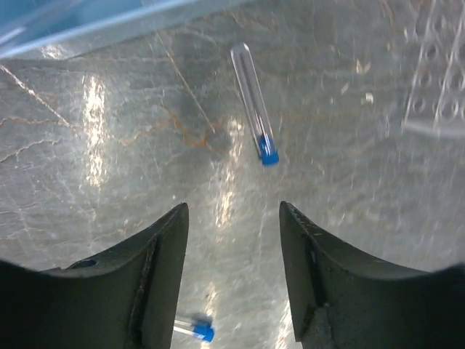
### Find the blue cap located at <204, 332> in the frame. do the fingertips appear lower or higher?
In the frame, the fingertips appear higher than the blue cap located at <204, 332>.

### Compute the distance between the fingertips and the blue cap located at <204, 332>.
163 mm, roughly.

